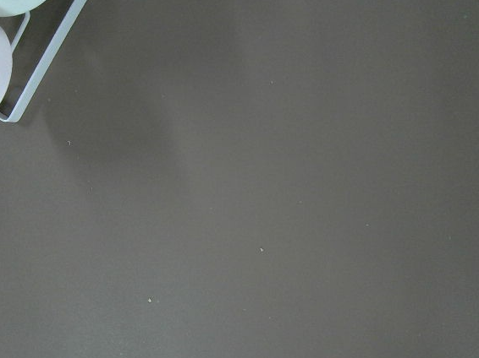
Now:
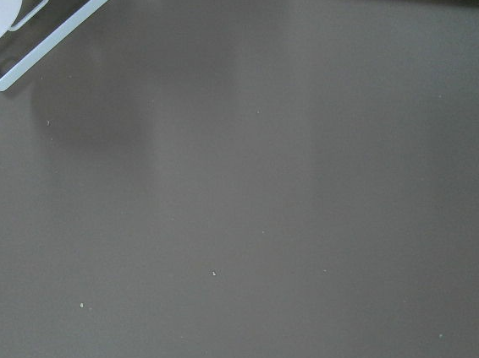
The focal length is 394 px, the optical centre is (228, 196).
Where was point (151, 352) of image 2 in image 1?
[221, 327]
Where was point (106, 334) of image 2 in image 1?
[177, 320]
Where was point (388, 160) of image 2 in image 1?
[417, 100]
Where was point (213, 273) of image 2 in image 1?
[261, 250]
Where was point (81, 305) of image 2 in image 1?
[149, 300]
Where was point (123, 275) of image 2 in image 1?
[179, 267]
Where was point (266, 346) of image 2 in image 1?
[323, 303]
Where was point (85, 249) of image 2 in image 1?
[139, 252]
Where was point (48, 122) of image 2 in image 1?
[69, 142]
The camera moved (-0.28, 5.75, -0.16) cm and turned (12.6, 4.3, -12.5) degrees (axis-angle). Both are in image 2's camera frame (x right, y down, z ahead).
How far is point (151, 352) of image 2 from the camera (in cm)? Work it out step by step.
In image 1: (221, 327)
Lens distortion: small
With the camera's turn undone = (221, 327) rotated by (-12.6, -4.3, 12.5) degrees = (147, 425)
Disparity in y = 425 - 352 = 73 px
Pixels from centre = 425 - 196 = 229 px
Depth = (focal length * move down - pixels from centre * move ahead) / disparity = (394 * 5.75 - 229 * (-0.16)) / 73 = (2265.5 - (-36.64)) / 73 = 2302.14 / 73 = 31.5 cm
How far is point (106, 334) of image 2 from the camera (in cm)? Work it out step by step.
In image 1: (177, 320)
Lens distortion: small
With the camera's turn undone = (177, 320) rotated by (-12.6, -4.3, 12.5) degrees = (101, 407)
Disparity in y = 407 - 334 = 73 px
Pixels from centre = 407 - 196 = 211 px
Depth = (focal length * move down - pixels from centre * move ahead) / disparity = (394 * 5.75 - 211 * (-0.16)) / 73 = (2265.5 - (-33.76)) / 73 = 2299.26 / 73 = 31.5 cm
